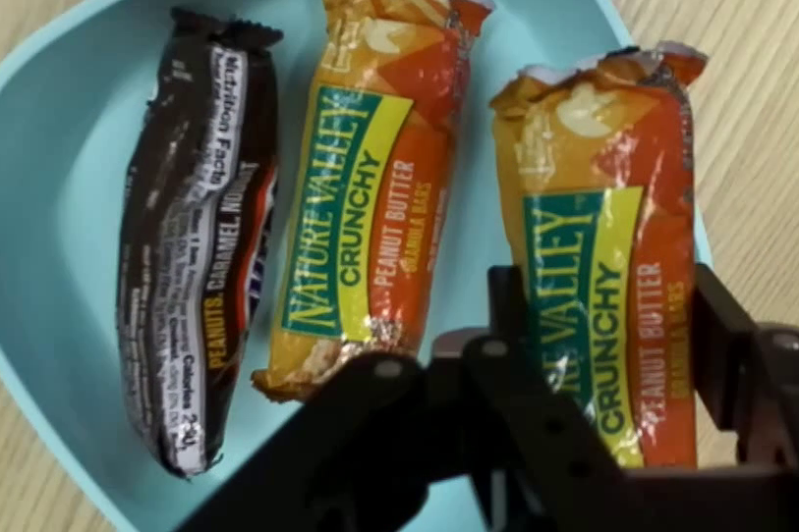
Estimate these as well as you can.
### Which way must the light blue tray near (50, 127) move to be centred horizontally in the photo, right or left? Answer in JSON.
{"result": "right"}

### Picture the camera frozen in place: which way must the dark brown candy bar move to reach the horizontal centre of the image? Answer in JSON.
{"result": "right"}

